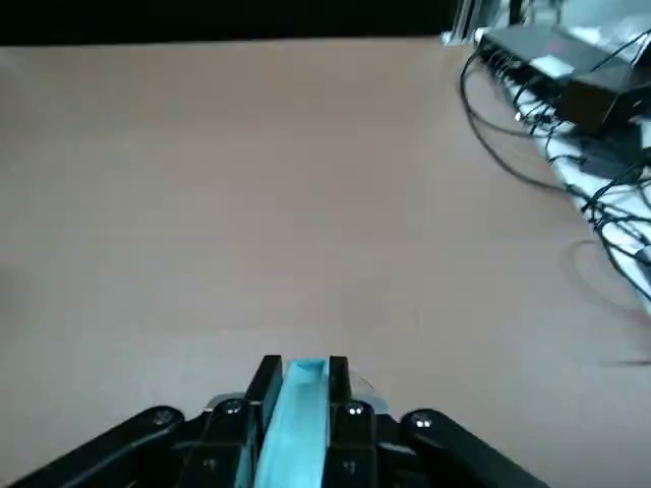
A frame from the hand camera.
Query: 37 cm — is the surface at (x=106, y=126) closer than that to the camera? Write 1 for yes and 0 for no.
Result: 0
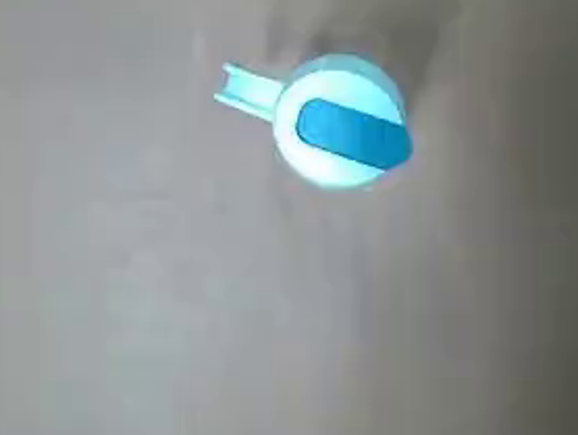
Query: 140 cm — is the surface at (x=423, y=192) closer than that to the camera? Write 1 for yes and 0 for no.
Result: 1
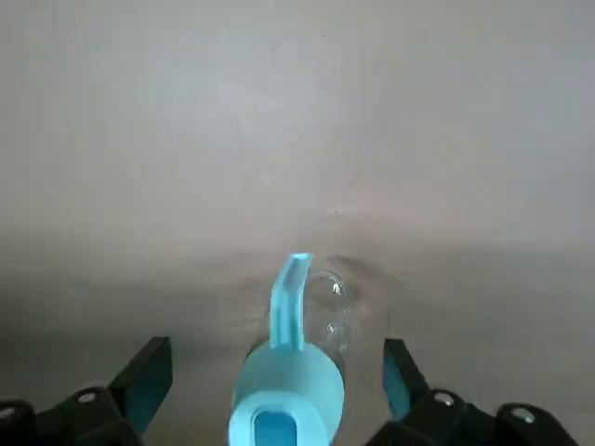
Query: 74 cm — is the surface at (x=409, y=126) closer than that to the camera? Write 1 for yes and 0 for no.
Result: 1
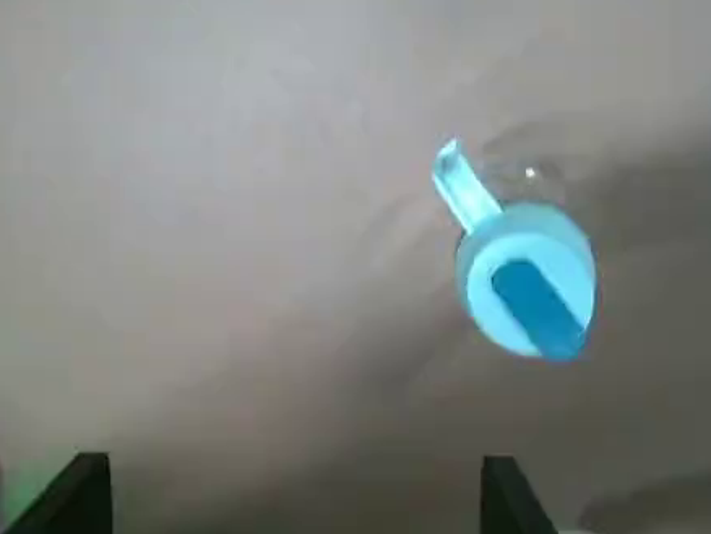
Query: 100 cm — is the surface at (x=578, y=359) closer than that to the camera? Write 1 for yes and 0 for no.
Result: 1
